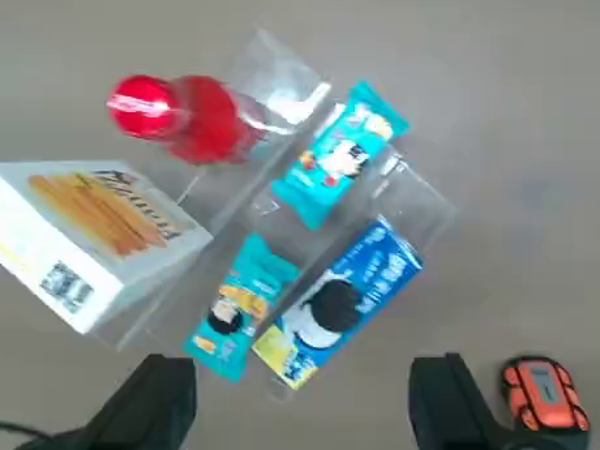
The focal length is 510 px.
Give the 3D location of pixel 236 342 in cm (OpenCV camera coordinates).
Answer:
(-5.5, 10.3, 45.3)

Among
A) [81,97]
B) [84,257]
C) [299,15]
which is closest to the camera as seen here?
[84,257]

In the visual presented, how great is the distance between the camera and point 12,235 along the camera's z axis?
26.7 cm

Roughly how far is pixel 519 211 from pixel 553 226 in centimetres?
4.0

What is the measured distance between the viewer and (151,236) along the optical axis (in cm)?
33.5

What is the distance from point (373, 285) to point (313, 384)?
0.176m

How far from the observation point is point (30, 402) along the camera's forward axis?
63.0 centimetres

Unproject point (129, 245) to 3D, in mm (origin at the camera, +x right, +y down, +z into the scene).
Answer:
(-99, 12, 304)

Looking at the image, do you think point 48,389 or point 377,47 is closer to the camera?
point 377,47

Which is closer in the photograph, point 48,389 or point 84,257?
point 84,257

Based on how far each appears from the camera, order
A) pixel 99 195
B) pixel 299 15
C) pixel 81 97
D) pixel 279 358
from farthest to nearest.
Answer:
pixel 81 97 > pixel 299 15 > pixel 279 358 > pixel 99 195

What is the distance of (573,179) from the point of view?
52.0 centimetres

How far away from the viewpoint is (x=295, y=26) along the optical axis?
0.532 meters

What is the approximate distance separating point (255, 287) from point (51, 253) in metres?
0.202

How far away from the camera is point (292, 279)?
0.447m

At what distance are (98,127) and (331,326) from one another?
339 mm

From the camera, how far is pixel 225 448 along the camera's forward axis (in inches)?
24.00

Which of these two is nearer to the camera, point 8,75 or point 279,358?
point 279,358

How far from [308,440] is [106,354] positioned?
10.09 inches

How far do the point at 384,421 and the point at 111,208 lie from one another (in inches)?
16.14

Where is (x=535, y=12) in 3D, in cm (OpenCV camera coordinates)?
(24.7, -22.3, 50.2)

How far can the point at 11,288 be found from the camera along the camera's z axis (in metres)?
0.613

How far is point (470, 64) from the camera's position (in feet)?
1.695
